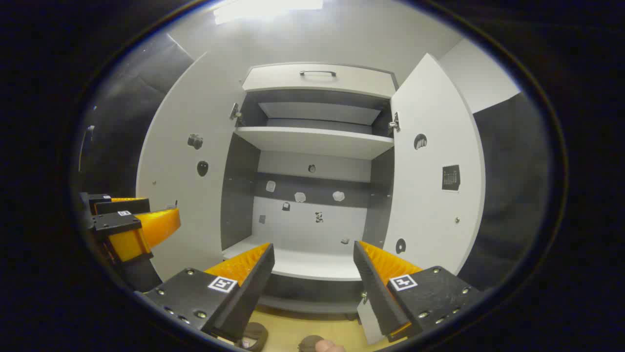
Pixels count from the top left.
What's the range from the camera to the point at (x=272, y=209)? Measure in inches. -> 26.7 inches, roughly.
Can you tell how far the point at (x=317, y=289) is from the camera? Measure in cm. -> Its depth is about 48.3 centimetres.
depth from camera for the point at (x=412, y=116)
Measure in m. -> Estimated at 0.295 metres.
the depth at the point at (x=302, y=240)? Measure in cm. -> Roughly 65.9 centimetres from the viewpoint.
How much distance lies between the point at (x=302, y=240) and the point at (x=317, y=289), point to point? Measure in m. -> Around 0.259 metres.
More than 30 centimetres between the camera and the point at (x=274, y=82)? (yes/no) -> yes
